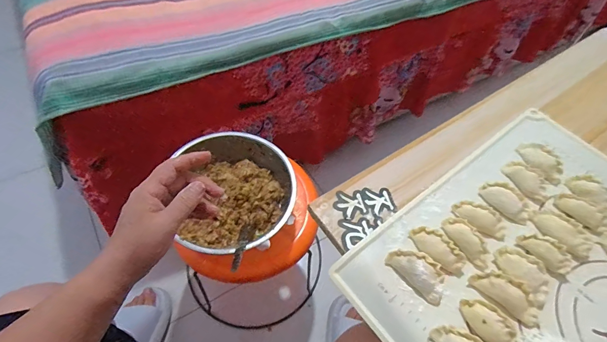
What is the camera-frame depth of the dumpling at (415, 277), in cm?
34.9
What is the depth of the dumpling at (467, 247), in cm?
37.1
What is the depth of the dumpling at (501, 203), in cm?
40.2
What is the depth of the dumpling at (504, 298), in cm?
34.1
